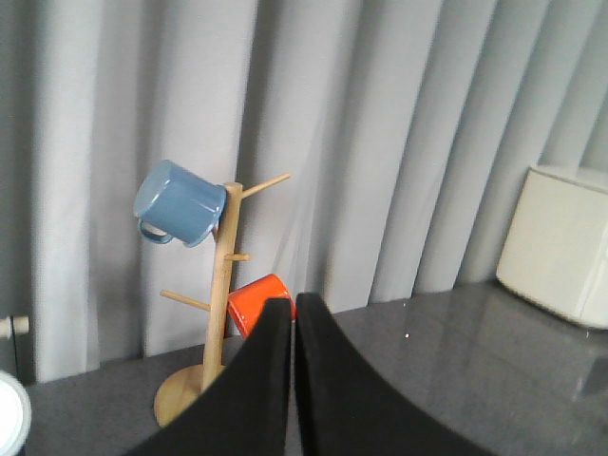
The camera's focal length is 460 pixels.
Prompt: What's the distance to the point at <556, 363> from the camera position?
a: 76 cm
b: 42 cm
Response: a: 76 cm

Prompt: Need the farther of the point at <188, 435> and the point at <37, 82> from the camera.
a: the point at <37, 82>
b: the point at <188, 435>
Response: a: the point at <37, 82>

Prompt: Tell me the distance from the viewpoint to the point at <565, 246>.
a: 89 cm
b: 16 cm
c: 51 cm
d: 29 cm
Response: a: 89 cm

